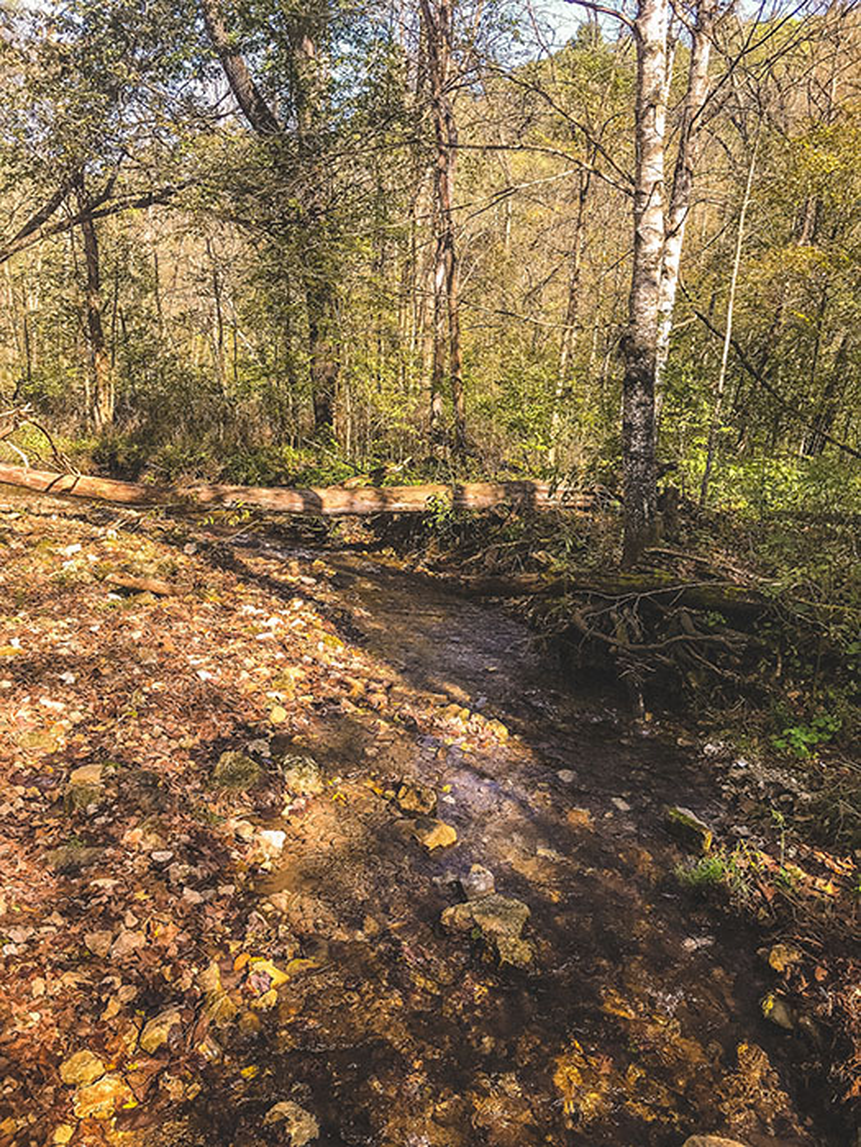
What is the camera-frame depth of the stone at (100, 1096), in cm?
191.0
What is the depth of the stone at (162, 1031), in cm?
212.3
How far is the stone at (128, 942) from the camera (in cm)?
240.4
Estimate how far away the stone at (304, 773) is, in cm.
368.2
